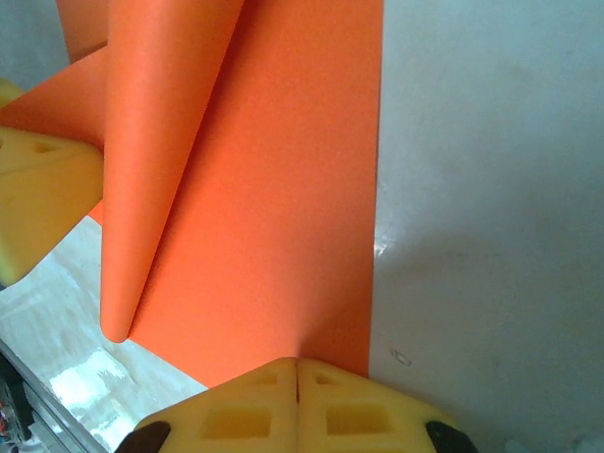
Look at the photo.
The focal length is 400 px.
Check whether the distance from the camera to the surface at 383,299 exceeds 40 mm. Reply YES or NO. YES
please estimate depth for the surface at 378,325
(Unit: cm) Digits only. 7.5
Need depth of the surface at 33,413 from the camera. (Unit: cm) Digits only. 31.8
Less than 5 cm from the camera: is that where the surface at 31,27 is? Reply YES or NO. NO
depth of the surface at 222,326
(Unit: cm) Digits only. 10.7
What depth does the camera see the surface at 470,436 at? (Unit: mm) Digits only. 70
